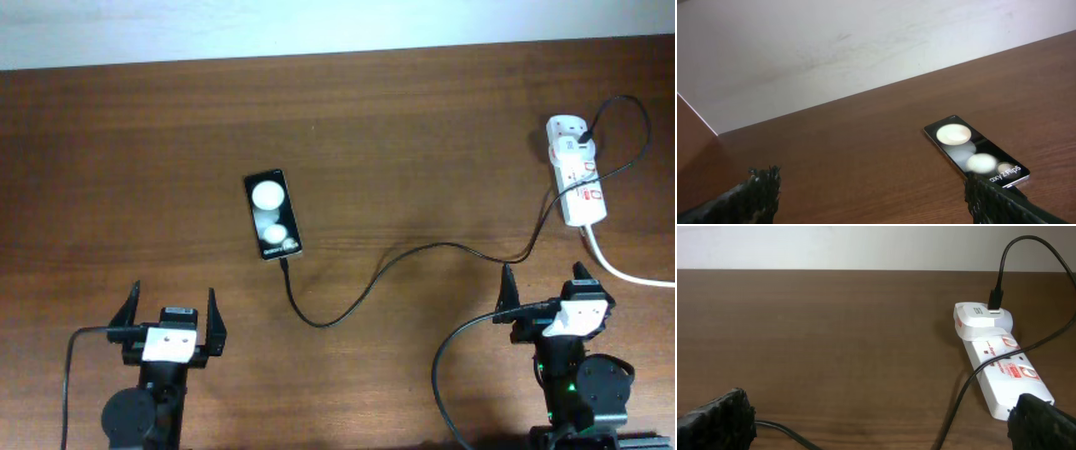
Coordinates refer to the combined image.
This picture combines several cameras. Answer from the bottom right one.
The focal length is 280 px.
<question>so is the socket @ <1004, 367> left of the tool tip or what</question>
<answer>No</answer>
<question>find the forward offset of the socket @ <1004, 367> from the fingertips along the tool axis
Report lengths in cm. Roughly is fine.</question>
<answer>19</answer>
